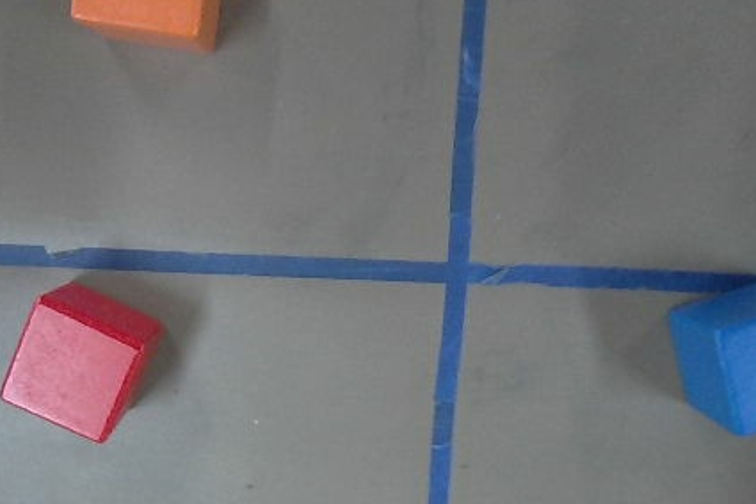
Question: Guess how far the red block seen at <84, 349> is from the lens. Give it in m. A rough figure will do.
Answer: 0.34

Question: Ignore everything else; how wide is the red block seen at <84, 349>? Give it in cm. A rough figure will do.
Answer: 5

